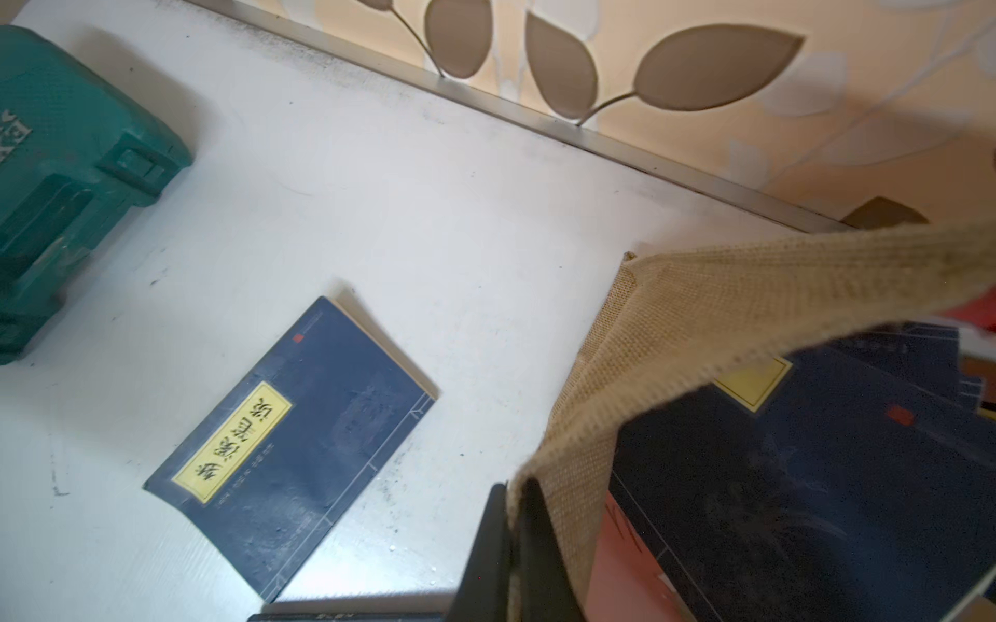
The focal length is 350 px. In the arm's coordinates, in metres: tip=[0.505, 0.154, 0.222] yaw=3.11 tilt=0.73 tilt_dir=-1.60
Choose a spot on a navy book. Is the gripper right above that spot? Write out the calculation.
Navy book: pixel (275, 465)
Spot straight below the gripper: (507, 438)
Error right in the image ≈ -0.190 m
Error up in the image ≈ -0.022 m
Image right, in the arm's axes = (cos(yaw), sin(yaw)) = (cos(3.11), sin(3.11)) = (-1.000, 0.032)
Image up, in the arm's axes = (-sin(yaw), cos(yaw)) = (-0.032, -1.000)
Move = error right × image right + error up × image up = -0.190 × (-1.000, 0.032) + (-0.022) × (-0.032, -1.000) = (0.191, 0.016) m
New position = tip + move = (0.505, 0.154) + (0.191, 0.016) = (0.696, 0.170) m
Length of the move = √(0.191² + 0.016²) = 0.192 m
Lined up (within 0.02 m)? 0.192 ≥ 0.02, so no
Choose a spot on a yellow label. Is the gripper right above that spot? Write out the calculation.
Yellow label: pixel (261, 411)
Spot straight below the gripper: (507, 438)
Error right in the image ≈ -0.207 m
Error up in the image ≈ 0.017 m
Image right, in the arm's axes = (cos(yaw), sin(yaw)) = (cos(3.11), sin(3.11)) = (-1.000, 0.032)
Image up, in the arm's axes = (-sin(yaw), cos(yaw)) = (-0.032, -1.000)
Move = error right × image right + error up × image up = -0.207 × (-1.000, 0.032) + 0.017 × (-0.032, -1.000) = (0.206, -0.024) m
New position = tip + move = (0.505, 0.154) + (0.206, -0.024) = (0.711, 0.130) m
Length of the move = √(0.206² + (-0.024)²) = 0.207 m
Lined up (within 0.02 m)? 0.207 ≥ 0.02, so no
